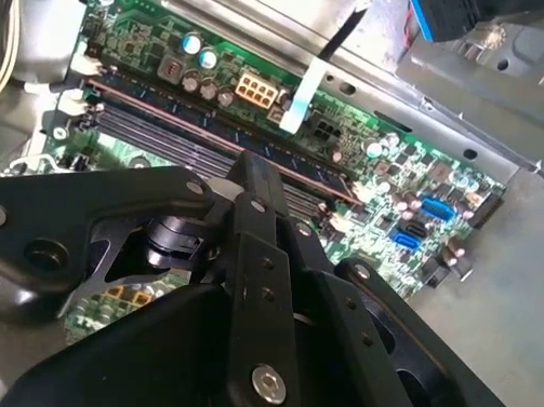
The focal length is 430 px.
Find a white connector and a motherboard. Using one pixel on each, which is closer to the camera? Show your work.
White connector: at (257, 96), depth ≈ 20.8 cm
Motherboard: at (381, 163), depth ≈ 23.2 cm
Comparison: 20.8 < 23.2
Closer to the camera: white connector
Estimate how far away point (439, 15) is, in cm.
16.8
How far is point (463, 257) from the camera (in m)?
0.26
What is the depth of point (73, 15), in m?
0.20
